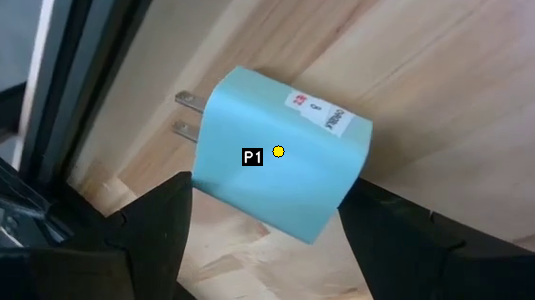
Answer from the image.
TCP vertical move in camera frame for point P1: up
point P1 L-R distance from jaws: right 0.1 cm
